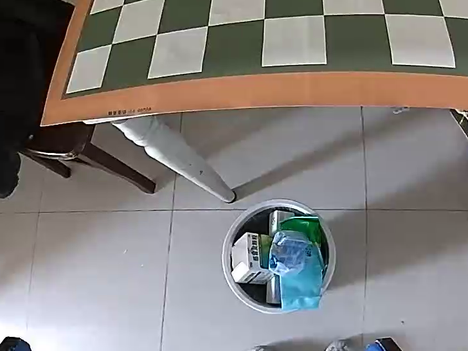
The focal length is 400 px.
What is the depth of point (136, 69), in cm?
50.0
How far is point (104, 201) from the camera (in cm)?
138.7
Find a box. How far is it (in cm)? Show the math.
Location: (251, 251)
Edge pixels: (252, 233), (252, 283)
Span in pixels = 283 - 233 = 50 px
True span ≈ 10.9 cm
Depth = focal length × true span / span in pixels = 400 × 10.9 / 50 = 87.2 cm
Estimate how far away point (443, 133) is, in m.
0.994
